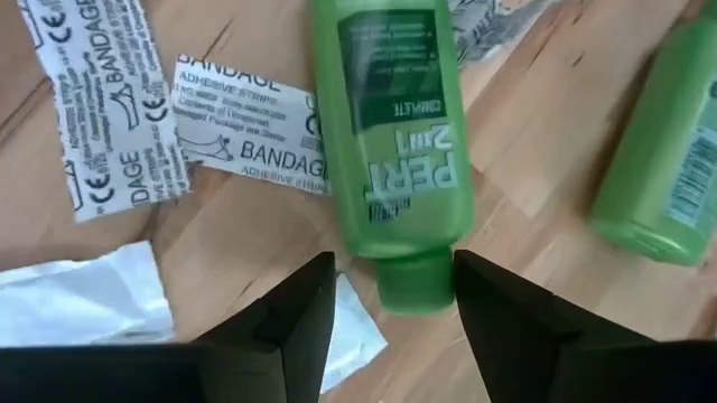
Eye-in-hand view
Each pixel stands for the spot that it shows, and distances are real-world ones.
The estimated distance from the point at (53,85) to the point at (662,190) is 18.0cm.
The distance of the point at (90,171) from the point at (112,320) is about 4.1cm.
The point at (234,270) is at a depth of 10.5cm.
